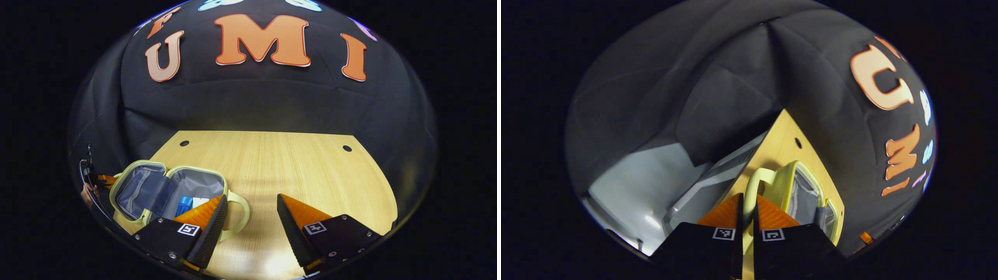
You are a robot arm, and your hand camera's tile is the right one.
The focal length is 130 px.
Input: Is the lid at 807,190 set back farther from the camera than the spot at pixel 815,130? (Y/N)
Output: N
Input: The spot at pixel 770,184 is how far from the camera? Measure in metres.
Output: roughly 0.199m
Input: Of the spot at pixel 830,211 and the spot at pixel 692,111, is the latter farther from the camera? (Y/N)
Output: Y
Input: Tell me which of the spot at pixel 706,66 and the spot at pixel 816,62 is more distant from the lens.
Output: the spot at pixel 706,66
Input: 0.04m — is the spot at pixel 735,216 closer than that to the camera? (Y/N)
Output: N
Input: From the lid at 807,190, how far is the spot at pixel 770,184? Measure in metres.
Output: roughly 0.154m
